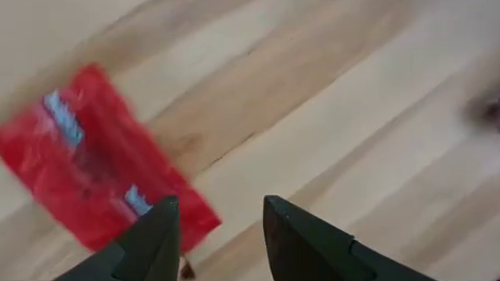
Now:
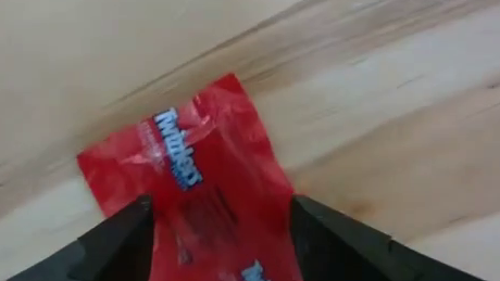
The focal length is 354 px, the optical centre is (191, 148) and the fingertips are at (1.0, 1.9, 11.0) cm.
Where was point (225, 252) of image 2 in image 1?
[110, 184]
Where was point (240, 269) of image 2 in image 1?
[123, 193]
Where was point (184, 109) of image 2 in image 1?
[64, 88]
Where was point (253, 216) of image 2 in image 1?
[125, 156]
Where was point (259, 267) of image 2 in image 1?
[135, 187]
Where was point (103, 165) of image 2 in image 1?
[12, 140]
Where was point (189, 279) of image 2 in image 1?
[89, 208]
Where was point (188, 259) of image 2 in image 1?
[86, 195]
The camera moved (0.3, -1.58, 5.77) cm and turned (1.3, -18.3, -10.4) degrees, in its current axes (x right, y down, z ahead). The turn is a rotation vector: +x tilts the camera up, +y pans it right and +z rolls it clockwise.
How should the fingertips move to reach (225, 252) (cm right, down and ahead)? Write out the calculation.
In image 1: (110, 184)
Lens distortion: small
Corrected for the turn = (110, 184) rotated by (-1.3, 18.3, 10.4) degrees = (218, 186)
Disparity in y = 186 − 252 = -66 px
Pixels from centre = 186 − 148 = 38 px
Depth = (focal length × move down − pixels from centre × move ahead) ÷ disparity = (354 × (-1.58) − 38 × 5.77) ÷ (-66) = (-559.32 − 219.26) ÷ (-66) = -778.58 ÷ (-66) = 11.8 cm
Right of the camera = (x − centre x) × depth ÷ focal length = (225 − 191) × 11.8 ÷ 354 = 1.1 cm
Down from the camera = (y − centre y) × depth ÷ focal length = (252 − 148) × 11.8 ÷ 354 = 3.5 cm
Offset = (right, down, depth) − fingertips = (1.1, 3.5, 11.8) − (1.0, 1.9, 11.0) = (0.1, 1.6, 0.8) cm
Between the fingers? maybe
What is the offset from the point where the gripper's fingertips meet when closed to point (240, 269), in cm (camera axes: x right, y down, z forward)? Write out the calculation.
In image 1: (123, 193)
Lens distortion: small
Corrected for the turn = (123, 193) rotated by (-1.3, 18.3, 10.4) degrees = (229, 198)
Disparity in y = 198 − 269 = -71 px
Pixels from centre = 198 − 148 = 50 px
Depth = (focal length × move down − pixels from centre × move ahead) ÷ disparity = (354 × (-1.58) − 50 × 5.77) ÷ (-71) = (-559.32 − 288.5) ÷ (-71) = -847.82 ÷ (-71) = 11.9 cm
Right of the camera = (x − centre x) × depth ÷ focal length = (240 − 191) × 11.9 ÷ 354 = 1.6 cm
Down from the camera = (y − centre y) × depth ÷ focal length = (269 − 148) × 11.9 ÷ 354 = 4.1 cm
Offset = (right, down, depth) − fingertips = (1.6, 4.1, 11.9) − (1.0, 1.9, 11.0) = (0.6, 2.2, 0.9) cm
Between the fingers? no
